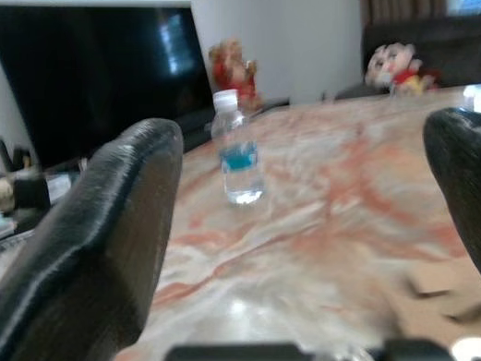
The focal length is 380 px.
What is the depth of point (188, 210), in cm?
49.6
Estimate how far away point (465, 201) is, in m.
0.08
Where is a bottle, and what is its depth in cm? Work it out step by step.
Pixel: (237, 149)
Edges: (222, 91), (249, 203)
Apparent size = sqrt((249 - 222)^2 + (203 - 91)^2) = 115 px
Real size: about 14.4 cm
Depth = focal length * real size / apparent size = 380 * 14.4 / 115 = 47.6 cm
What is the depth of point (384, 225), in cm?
36.0
